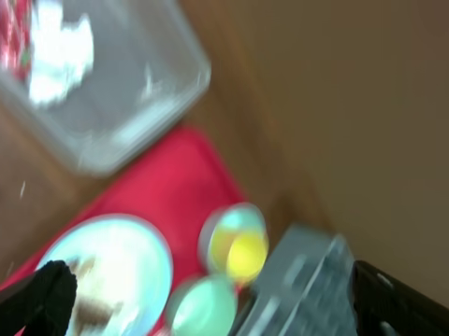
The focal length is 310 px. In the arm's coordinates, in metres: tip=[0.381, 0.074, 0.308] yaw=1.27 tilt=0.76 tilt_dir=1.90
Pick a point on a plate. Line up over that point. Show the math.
Plate: at (119, 238)
Spot straight below the gripper: (39, 188)
Offset right in the picture: about 0.091 m
Offset up in the picture: about -0.071 m
Picture right, in the arm's axes = (cos(yaw), sin(yaw)) = (cos(1.27), sin(1.27)) = (0.296, 0.955)
Picture up, in the arm's axes = (-sin(yaw), cos(yaw)) = (-0.955, 0.296)
Move = offset right * picture right + offset up * picture up = 0.091 * (0.296, 0.955) + (-0.071) * (-0.955, 0.296) = (0.095, 0.066) m
Target = tip + move = (0.381, 0.074) + (0.095, 0.066) = (0.476, 0.140) m
Distance to move = sqrt(0.095^2 + 0.066^2) = 0.116 m
Lined up already (within 0.02 m)? 0.116 >= 0.02, so no
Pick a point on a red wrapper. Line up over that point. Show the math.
Red wrapper: at (12, 49)
Spot straight below the gripper: (39, 188)
Offset right in the picture: about -0.027 m
Offset up in the picture: about 0.145 m
Picture right, in the arm's axes = (cos(yaw), sin(yaw)) = (cos(1.27), sin(1.27)) = (0.296, 0.955)
Picture up, in the arm's axes = (-sin(yaw), cos(yaw)) = (-0.955, 0.296)
Move = offset right * picture right + offset up * picture up = -0.027 * (0.296, 0.955) + 0.145 * (-0.955, 0.296) = (-0.146, 0.017) m
Target = tip + move = (0.381, 0.074) + (-0.146, 0.017) = (0.235, 0.091) m
Distance to move = sqrt((-0.146)^2 + 0.017^2) = 0.147 m
Lined up already (within 0.02 m)? 0.147 >= 0.02, so no
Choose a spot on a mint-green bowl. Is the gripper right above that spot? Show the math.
Mint-green bowl: at (202, 303)
Spot straight below the gripper: (39, 188)
Offset right in the picture: about 0.231 m
Offset up in the picture: about -0.203 m
Picture right, in the arm's axes = (cos(yaw), sin(yaw)) = (cos(1.27), sin(1.27)) = (0.296, 0.955)
Picture up, in the arm's axes = (-sin(yaw), cos(yaw)) = (-0.955, 0.296)
Move = offset right * picture right + offset up * picture up = 0.231 * (0.296, 0.955) + (-0.203) * (-0.955, 0.296) = (0.262, 0.161) m
Target = tip + move = (0.381, 0.074) + (0.262, 0.161) = (0.643, 0.235) m
Distance to move = sqrt(0.262^2 + 0.161^2) = 0.308 m
Lined up (within 0.02 m)? 0.308 >= 0.02, so no
